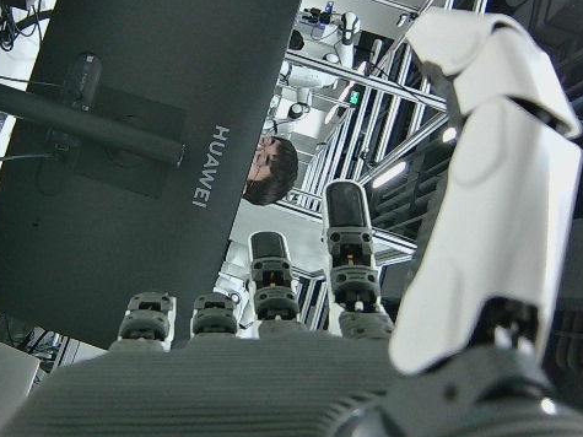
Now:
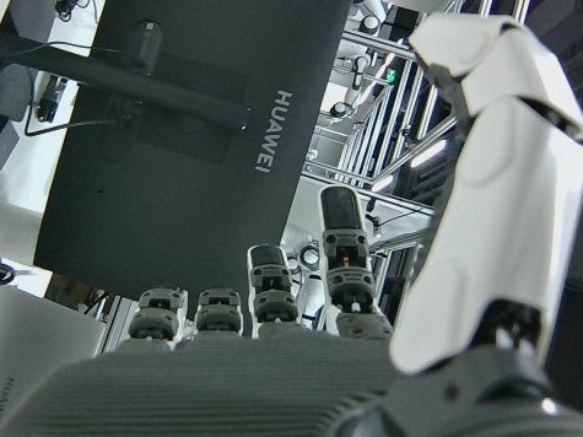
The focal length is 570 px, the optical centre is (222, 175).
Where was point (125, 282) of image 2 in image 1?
[61, 318]
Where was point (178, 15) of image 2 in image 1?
[118, 49]
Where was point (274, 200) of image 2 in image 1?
[211, 235]
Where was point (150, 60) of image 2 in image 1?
[89, 94]
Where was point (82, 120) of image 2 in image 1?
[18, 154]
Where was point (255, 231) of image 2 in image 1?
[194, 265]
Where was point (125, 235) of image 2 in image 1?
[61, 269]
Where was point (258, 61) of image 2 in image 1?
[197, 97]
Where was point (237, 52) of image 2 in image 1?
[176, 87]
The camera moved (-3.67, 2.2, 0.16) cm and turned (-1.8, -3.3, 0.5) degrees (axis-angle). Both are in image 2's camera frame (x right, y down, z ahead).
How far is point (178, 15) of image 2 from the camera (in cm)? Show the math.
Match in image 1: (118, 49)
Lens distortion: small
Without the rotation = (118, 49) rotated by (1.8, 3.3, -0.5) degrees = (150, 32)
Parallax in x = 150 - 178 = -28 px
Pixels from centre = 150 - 222 = -72 px
Depth = (focal length * move right - pixels from centre * move ahead) / parallax = (570 * (-3.67) - (-72) * 0.16) / (-28) = (-2091.9 - (-11.52)) / (-28) = -2080.38 / (-28) = 74.3 cm
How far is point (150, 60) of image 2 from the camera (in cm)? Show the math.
Match in image 1: (89, 94)
Lens distortion: small
Without the rotation = (89, 94) rotated by (1.8, 3.3, -0.5) degrees = (122, 78)
Parallax in x = 122 - 150 = -28 px
Pixels from centre = 122 - 222 = -100 px
Depth = (focal length * move right - pixels from centre * move ahead) / parallax = (570 * (-3.67) - (-100) * 0.16) / (-28) = (-2091.9 - (-16)) / (-28) = -2075.9 / (-28) = 74.1 cm
